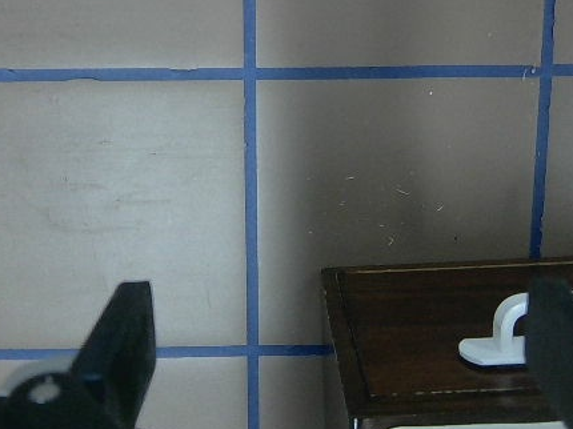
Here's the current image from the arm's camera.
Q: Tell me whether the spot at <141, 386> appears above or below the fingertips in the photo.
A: Below
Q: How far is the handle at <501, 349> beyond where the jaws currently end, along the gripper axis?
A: ~175 millimeters
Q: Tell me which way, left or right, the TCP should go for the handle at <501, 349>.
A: Right
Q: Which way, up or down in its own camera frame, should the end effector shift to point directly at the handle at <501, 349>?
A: Down
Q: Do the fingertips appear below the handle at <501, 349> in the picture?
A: No
